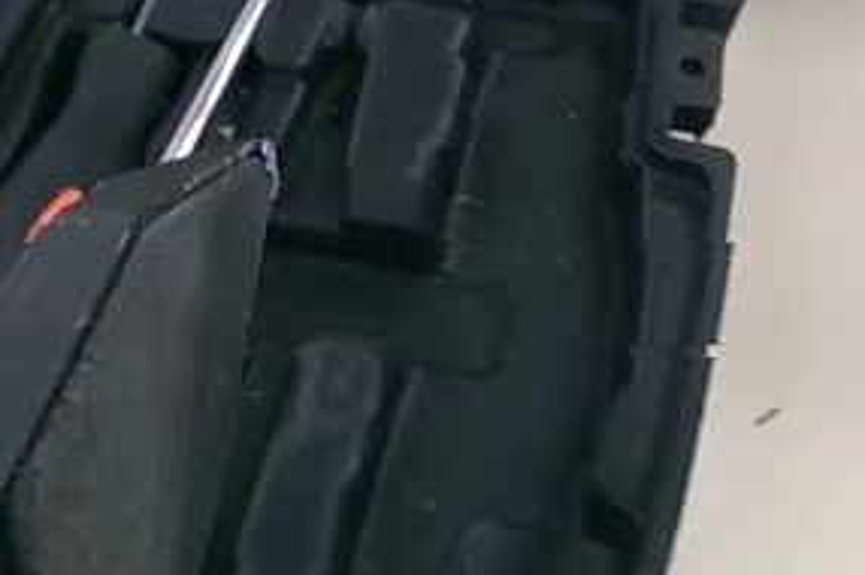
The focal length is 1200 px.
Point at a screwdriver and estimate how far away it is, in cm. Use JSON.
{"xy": [128, 71], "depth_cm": 22.9}
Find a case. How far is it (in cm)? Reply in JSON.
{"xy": [497, 252], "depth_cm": 23.2}
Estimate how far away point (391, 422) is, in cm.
20.7
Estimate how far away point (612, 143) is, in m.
0.247
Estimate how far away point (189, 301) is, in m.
0.083
